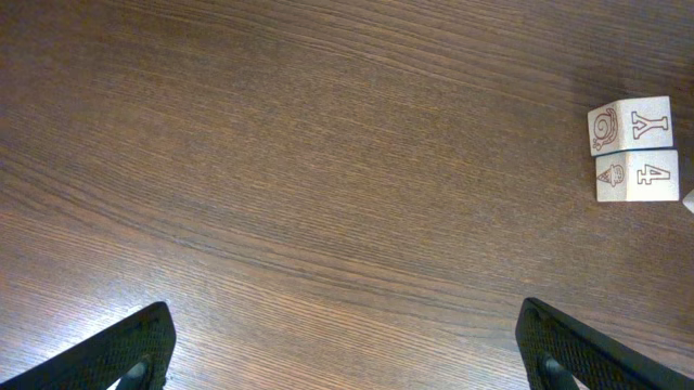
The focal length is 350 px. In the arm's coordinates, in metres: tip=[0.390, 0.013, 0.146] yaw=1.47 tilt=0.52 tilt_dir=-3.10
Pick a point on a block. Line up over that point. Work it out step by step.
Block: at (630, 124)
Spot straight below the gripper: (363, 256)
Error right in the picture ~ 0.160 m
Error up in the picture ~ 0.085 m
Picture right, in the arm's axes = (cos(yaw), sin(yaw)) = (cos(1.47), sin(1.47)) = (0.101, 0.995)
Picture up, in the arm's axes = (-sin(yaw), cos(yaw)) = (-0.995, 0.101)
Move = error right * picture right + error up * picture up = 0.160 * (0.101, 0.995) + 0.085 * (-0.995, 0.101) = (-0.068, 0.168) m
Goal = tip + move = (0.390, 0.013) + (-0.068, 0.168) = (0.322, 0.181) m
Length of the move = sqrt((-0.068)**2 + 0.168**2) = 0.181 m
Lined up to begin with (within 0.02 m)? 0.181 >= 0.02, so no
